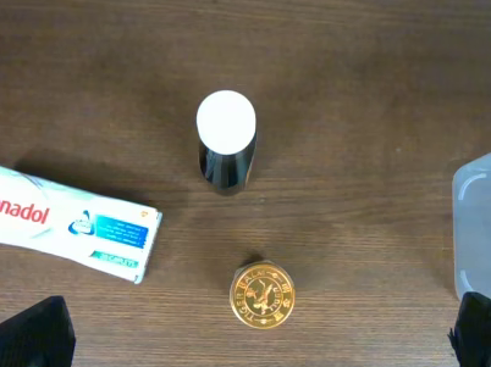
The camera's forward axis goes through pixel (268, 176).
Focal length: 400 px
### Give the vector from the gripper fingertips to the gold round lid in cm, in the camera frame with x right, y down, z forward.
(-0.2, 4.1, 14.7)

